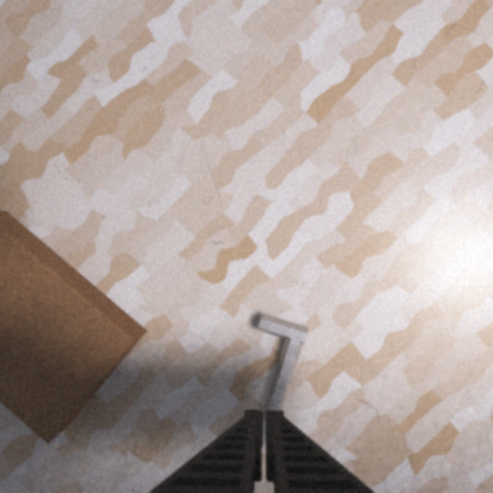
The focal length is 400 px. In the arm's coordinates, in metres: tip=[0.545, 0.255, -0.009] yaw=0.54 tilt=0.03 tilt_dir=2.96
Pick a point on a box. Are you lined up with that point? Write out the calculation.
Box: at (21, 322)
Going straight down, the gripper lands at: (266, 375)
Offset right in the picture ≈ -0.109 m
Offset up in the picture ≈ 0.029 m
Picture right, in the arm's axes = (cos(yaw), sin(yaw)) = (cos(0.54), sin(0.54)) = (0.858, 0.514)
Picture up, in the arm's axes = (-sin(yaw), cos(yaw)) = (-0.514, 0.858)
Move = offset right × picture right + offset up × picture up = -0.109 × (0.858, 0.514) + 0.029 × (-0.514, 0.858) = (-0.108, -0.031) m
Target = tip + move = (0.545, 0.255) + (-0.108, -0.031) = (0.437, 0.224) m
Length of the move = √((-0.108)² + (-0.031)²) = 0.112 m
Lined up (within 0.02 m)? 0.112 ≥ 0.02, so no
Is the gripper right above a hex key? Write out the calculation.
Hex key: at (285, 360)
Going straight down, the gripper lands at: (266, 375)
Offset right in the picture ≈ 0.009 m
Offset up in the picture ≈ 0.010 m
Picture right, in the arm's axes = (cos(yaw), sin(yaw)) = (cos(0.54), sin(0.54)) = (0.858, 0.514)
Picture up, in the arm's axes = (-sin(yaw), cos(yaw)) = (-0.514, 0.858)
Move = offset right × picture right + offset up × picture up = 0.009 × (0.858, 0.514) + 0.010 × (-0.514, 0.858) = (0.003, 0.013) m
Target = tip + move = (0.545, 0.255) + (0.003, 0.013) = (0.548, 0.268) m
Length of the move = √(0.003² + 0.013²) = 0.013 m
Lined up (within 0.02 m)? 0.013 < 0.02, so yes
